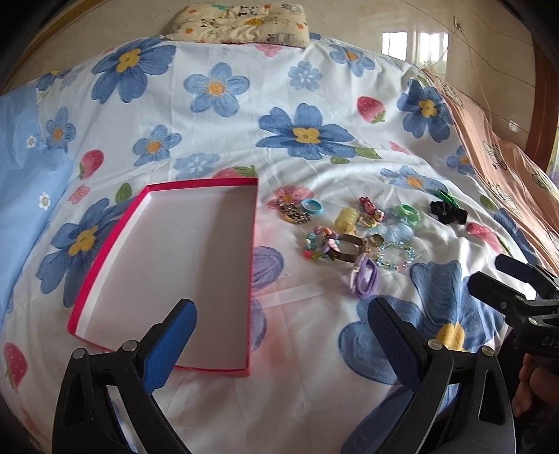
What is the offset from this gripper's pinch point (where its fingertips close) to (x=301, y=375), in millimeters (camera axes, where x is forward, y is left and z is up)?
(23, -15, -79)

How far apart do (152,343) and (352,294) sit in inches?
7.74

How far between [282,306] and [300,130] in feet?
1.713

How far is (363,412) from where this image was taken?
0.123 meters

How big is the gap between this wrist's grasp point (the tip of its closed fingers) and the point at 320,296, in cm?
9.8

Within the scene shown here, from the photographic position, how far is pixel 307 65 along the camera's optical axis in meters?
0.506

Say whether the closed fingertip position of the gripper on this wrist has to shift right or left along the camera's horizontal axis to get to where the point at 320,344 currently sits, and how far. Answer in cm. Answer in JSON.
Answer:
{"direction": "right", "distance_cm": 3.4}

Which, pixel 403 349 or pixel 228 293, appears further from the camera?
pixel 228 293

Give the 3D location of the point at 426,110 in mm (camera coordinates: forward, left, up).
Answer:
(567, -539, 485)

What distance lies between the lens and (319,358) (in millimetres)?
164

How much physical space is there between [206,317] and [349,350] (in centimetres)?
14.0

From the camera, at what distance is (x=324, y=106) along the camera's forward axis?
0.578 metres

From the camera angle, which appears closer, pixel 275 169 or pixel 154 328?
pixel 154 328

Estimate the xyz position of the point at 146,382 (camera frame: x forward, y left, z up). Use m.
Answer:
(0.052, 0.049, -0.051)

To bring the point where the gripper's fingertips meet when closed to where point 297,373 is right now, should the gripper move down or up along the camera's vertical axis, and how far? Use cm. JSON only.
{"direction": "down", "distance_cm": 7.8}

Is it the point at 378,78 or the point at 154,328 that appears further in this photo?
the point at 378,78

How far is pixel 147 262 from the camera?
0.241 metres

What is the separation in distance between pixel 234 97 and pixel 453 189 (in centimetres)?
63.2

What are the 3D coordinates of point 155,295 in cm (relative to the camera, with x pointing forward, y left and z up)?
(20.9, 14.5, -6.5)

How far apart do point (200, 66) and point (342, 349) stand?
676mm

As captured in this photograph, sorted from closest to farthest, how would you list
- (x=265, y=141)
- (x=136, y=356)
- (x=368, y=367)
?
(x=136, y=356) → (x=368, y=367) → (x=265, y=141)

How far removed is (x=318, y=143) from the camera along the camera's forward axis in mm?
547

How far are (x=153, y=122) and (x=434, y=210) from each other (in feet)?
2.307

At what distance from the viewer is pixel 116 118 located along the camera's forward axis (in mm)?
396

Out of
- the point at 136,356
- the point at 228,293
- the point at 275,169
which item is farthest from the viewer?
the point at 275,169

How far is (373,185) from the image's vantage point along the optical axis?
38.1 centimetres

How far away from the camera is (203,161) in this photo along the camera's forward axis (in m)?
0.465
